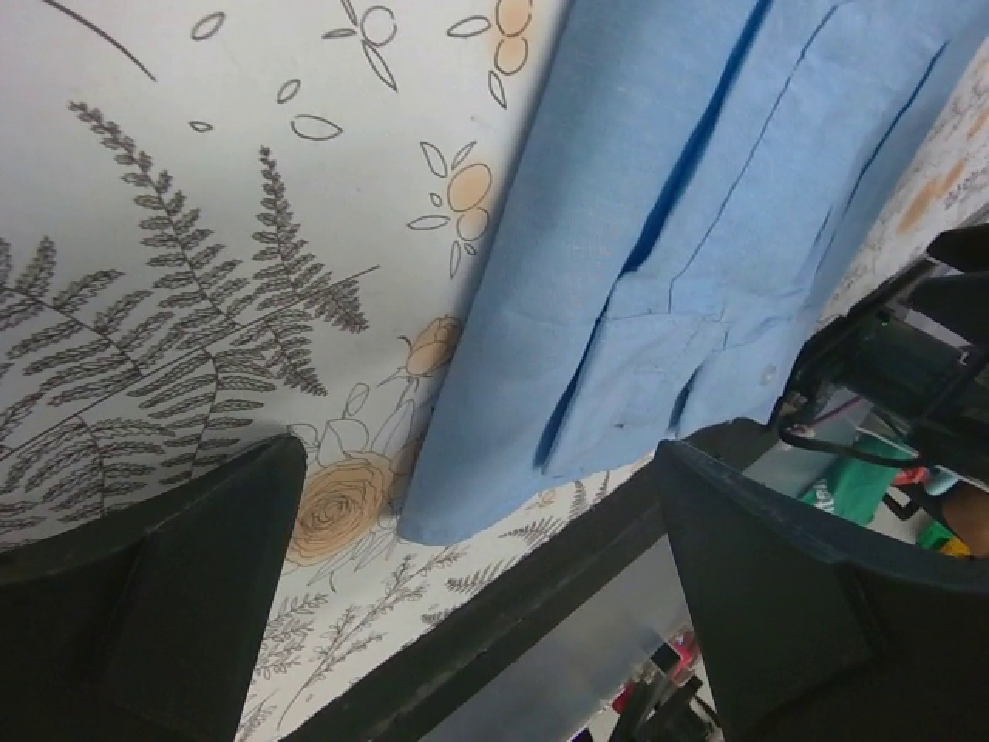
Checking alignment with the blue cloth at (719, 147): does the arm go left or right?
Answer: Right
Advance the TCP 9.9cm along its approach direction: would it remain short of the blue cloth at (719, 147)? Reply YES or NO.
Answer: NO
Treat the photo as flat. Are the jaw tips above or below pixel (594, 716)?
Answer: Above
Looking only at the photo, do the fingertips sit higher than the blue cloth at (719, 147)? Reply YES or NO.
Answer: NO
